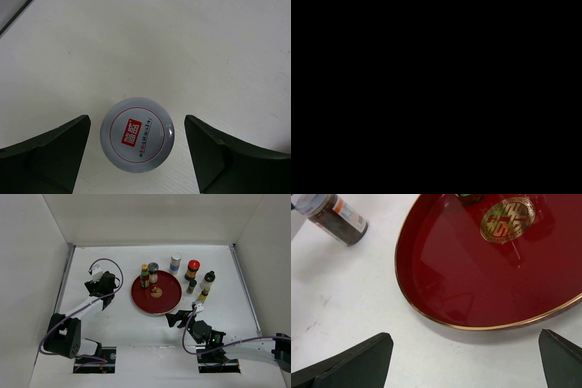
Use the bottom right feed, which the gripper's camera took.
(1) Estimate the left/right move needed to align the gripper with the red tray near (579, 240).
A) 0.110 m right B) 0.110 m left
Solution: A) 0.110 m right
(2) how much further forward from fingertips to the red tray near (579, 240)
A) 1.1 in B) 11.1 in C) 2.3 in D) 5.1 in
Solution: D) 5.1 in
